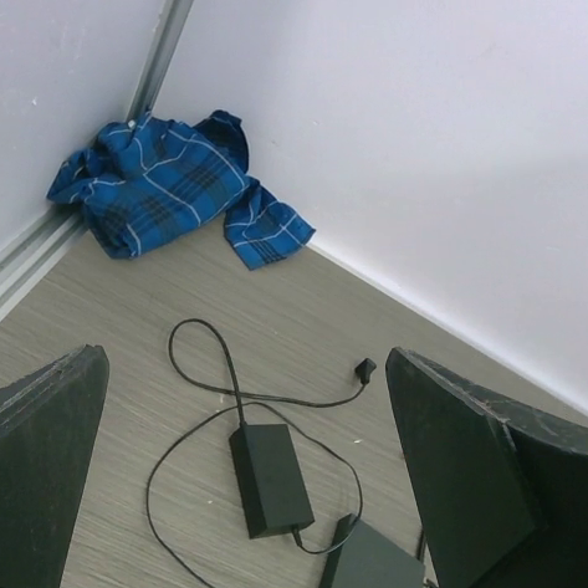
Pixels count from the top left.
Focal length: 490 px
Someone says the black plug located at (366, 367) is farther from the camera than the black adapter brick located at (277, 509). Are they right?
yes

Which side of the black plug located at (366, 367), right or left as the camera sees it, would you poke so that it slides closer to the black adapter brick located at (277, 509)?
right

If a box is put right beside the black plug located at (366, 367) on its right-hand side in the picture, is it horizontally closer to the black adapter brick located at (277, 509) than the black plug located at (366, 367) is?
no

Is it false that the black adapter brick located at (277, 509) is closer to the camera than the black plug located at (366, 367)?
no

